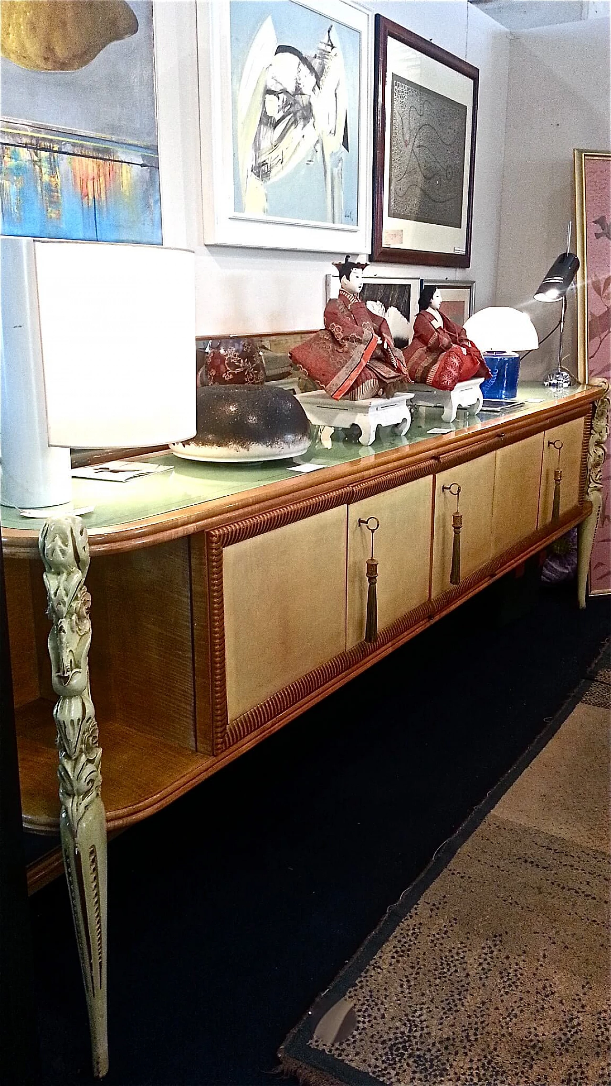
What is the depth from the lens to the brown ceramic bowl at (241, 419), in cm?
175.8
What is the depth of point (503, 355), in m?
3.143
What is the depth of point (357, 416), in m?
2.158
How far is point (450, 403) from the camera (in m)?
2.492
